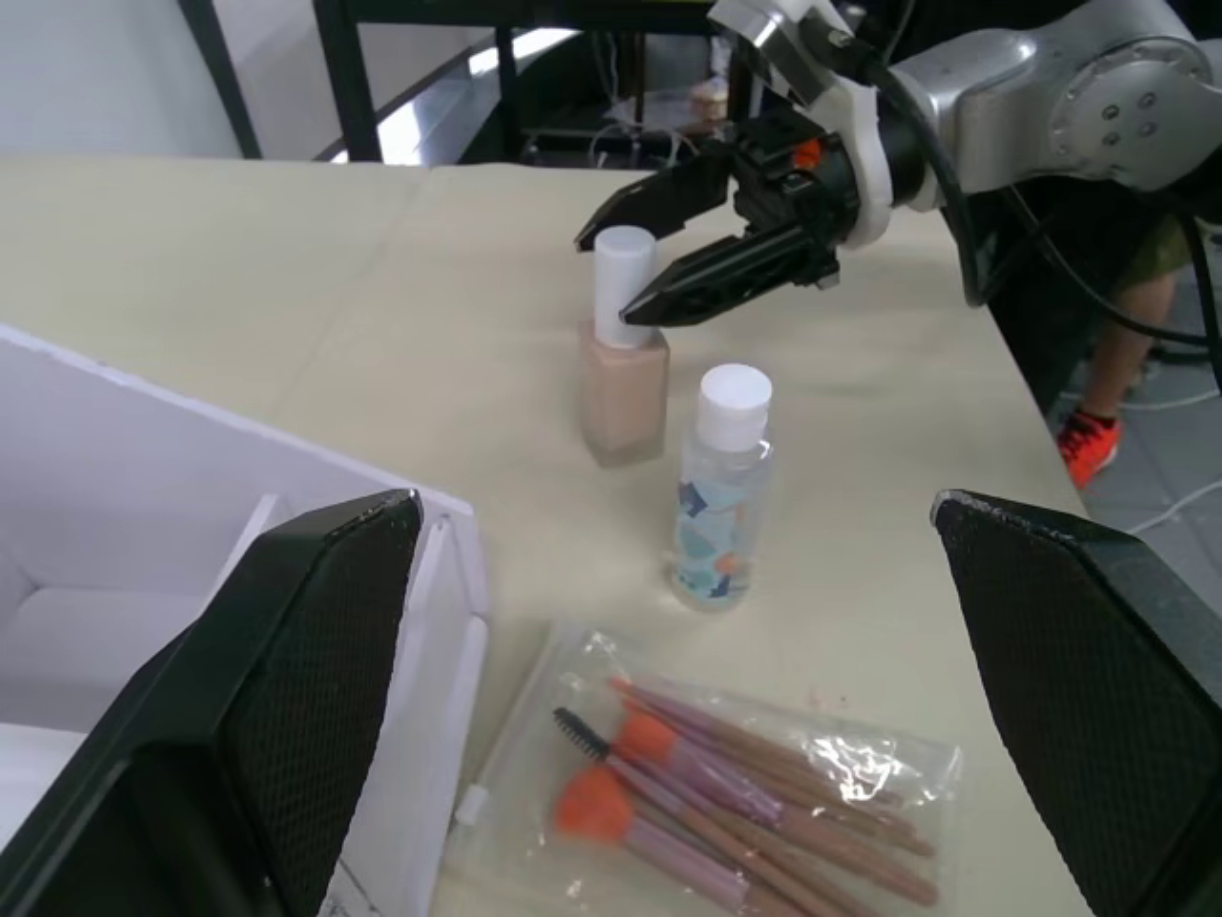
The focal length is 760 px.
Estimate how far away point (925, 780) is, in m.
0.24
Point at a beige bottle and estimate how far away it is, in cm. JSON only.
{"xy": [625, 358], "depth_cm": 31.5}
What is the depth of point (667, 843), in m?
0.22
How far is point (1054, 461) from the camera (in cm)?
35.6
